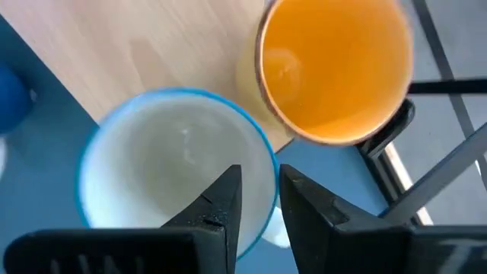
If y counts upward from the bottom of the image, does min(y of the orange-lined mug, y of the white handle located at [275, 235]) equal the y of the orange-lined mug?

no

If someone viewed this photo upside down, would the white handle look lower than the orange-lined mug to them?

no

